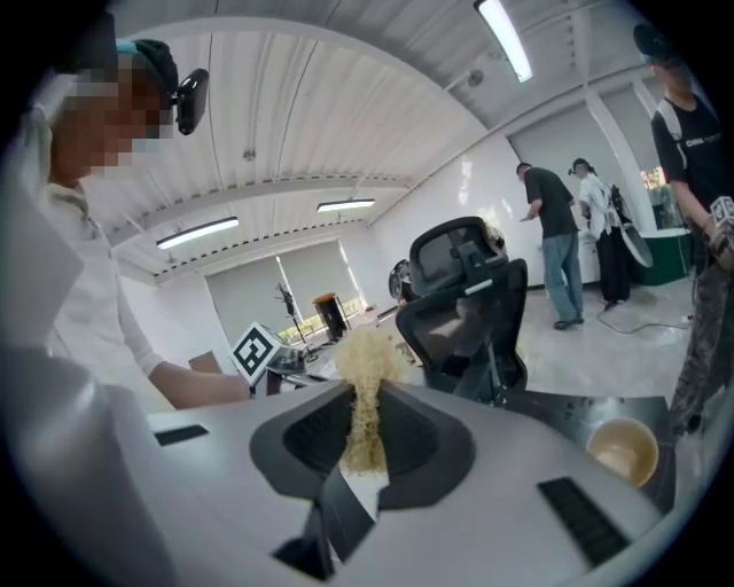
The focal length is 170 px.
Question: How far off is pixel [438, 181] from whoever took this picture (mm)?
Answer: 2961 mm

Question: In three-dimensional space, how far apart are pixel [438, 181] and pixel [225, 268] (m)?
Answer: 4.810 m

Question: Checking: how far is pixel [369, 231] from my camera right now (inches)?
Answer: 193.1 in

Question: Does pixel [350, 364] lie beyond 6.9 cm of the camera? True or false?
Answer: True

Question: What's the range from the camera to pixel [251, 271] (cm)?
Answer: 343.7 cm

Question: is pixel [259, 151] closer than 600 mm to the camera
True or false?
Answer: False

